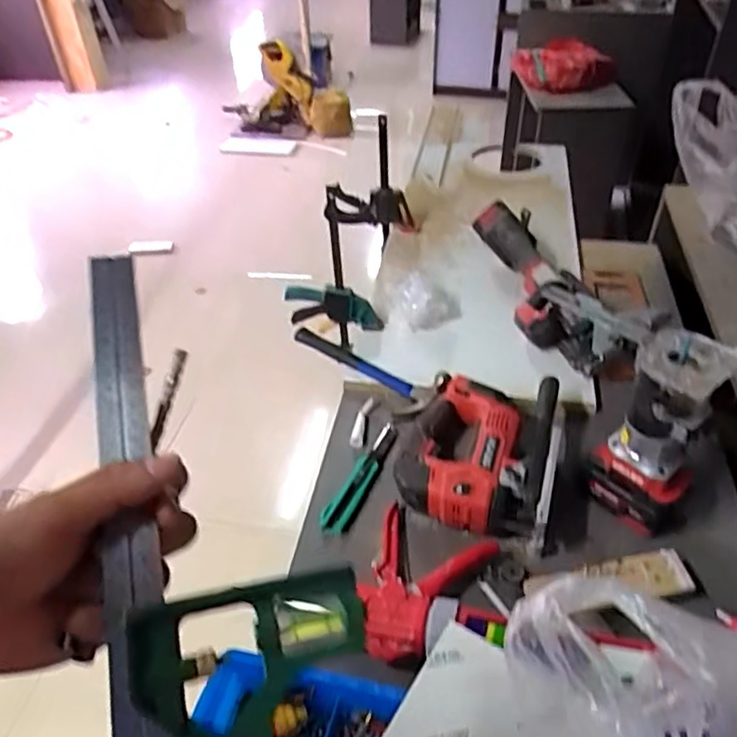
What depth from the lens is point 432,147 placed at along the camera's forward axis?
1619mm

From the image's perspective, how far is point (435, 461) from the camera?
0.808 metres

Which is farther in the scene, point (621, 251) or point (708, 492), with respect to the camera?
point (621, 251)

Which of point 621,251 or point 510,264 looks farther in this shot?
point 621,251

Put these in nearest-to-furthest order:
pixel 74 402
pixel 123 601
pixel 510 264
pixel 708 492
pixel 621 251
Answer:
1. pixel 123 601
2. pixel 708 492
3. pixel 510 264
4. pixel 621 251
5. pixel 74 402

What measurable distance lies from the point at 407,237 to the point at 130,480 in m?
1.085

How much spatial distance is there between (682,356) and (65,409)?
218.9 cm

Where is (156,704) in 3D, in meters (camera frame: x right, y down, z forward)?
(-0.088, 0.140, 0.261)

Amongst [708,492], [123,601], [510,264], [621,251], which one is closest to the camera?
[123,601]

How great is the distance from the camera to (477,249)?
4.048 feet

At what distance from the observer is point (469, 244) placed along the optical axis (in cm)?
125.0

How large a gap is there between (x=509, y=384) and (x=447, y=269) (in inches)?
11.11

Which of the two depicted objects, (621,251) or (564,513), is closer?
(564,513)

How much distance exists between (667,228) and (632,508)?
778 millimetres

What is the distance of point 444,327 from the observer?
3.553 ft

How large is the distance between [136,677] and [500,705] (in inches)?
15.20

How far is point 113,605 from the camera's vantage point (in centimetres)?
27.3

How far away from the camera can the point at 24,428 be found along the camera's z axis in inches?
88.89

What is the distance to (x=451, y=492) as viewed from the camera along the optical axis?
768mm

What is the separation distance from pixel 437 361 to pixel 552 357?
0.636 ft

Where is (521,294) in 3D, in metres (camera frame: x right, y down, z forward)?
(0.264, -0.127, 1.074)

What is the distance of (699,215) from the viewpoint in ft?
3.955

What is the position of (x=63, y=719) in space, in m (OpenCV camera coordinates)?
(-0.472, 0.543, 0.974)
